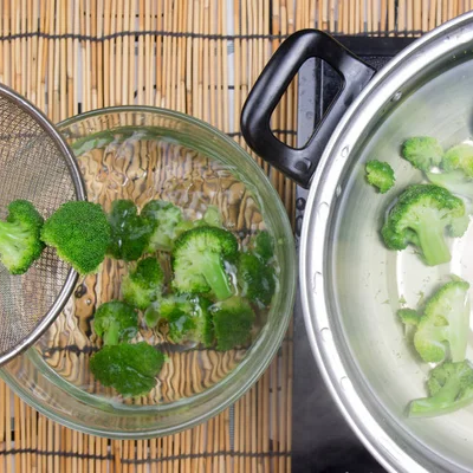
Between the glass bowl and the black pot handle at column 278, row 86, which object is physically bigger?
glass bowl
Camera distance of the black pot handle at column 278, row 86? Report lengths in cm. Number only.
52.6
